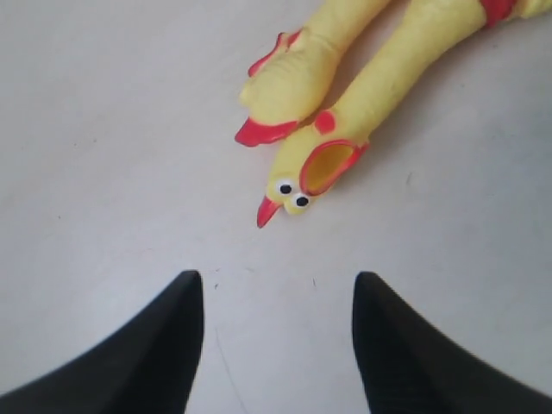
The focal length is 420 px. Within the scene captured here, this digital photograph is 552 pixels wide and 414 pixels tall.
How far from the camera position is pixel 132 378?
0.222 ft

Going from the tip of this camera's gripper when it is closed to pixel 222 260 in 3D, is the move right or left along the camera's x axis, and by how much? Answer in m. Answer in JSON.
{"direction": "left", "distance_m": 0.035}

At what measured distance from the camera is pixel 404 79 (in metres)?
0.22

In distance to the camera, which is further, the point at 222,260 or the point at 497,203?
the point at 222,260

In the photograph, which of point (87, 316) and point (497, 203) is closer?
point (497, 203)

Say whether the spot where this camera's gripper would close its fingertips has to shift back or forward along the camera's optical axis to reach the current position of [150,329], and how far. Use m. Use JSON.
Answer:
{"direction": "back", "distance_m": 0.035}

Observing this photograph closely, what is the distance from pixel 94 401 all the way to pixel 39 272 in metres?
0.28

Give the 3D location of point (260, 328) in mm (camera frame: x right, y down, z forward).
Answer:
(-9, 86, 261)

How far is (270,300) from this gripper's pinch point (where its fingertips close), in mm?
147

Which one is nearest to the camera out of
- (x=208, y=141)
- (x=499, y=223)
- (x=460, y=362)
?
(x=460, y=362)

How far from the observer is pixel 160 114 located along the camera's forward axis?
291mm

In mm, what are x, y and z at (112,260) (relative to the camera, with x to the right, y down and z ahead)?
(-111, 50, 290)

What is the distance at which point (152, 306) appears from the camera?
9.4 cm

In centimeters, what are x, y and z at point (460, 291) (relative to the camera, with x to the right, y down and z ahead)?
(10.2, 5.8, 23.5)

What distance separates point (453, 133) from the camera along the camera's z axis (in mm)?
244

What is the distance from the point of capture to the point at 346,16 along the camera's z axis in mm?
235

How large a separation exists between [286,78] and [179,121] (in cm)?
9.1

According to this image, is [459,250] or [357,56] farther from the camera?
[357,56]

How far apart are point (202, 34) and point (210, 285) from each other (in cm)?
16.7

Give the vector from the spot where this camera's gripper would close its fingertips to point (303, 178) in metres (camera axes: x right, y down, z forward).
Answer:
(0.012, -0.036, 0.091)

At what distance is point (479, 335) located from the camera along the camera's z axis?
0.23m

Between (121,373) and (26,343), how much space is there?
0.29 m

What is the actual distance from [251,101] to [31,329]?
8.78 inches

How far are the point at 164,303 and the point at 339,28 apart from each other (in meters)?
0.19

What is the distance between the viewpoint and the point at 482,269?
23.4 cm

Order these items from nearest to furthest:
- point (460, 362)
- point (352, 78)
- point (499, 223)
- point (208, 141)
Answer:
1. point (460, 362)
2. point (499, 223)
3. point (352, 78)
4. point (208, 141)

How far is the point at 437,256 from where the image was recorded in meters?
0.24
